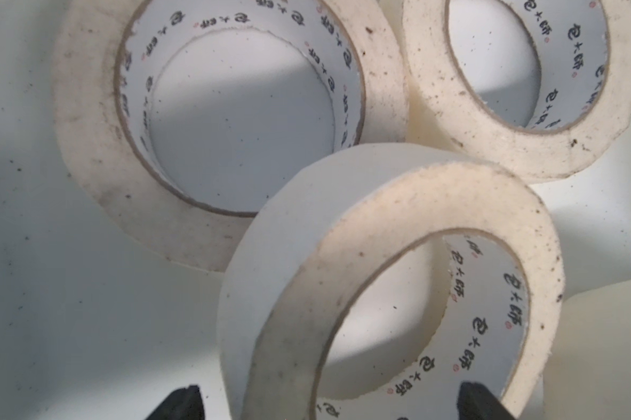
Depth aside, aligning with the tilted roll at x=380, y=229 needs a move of 1.1 centimetres right and 3.9 centimetres up.
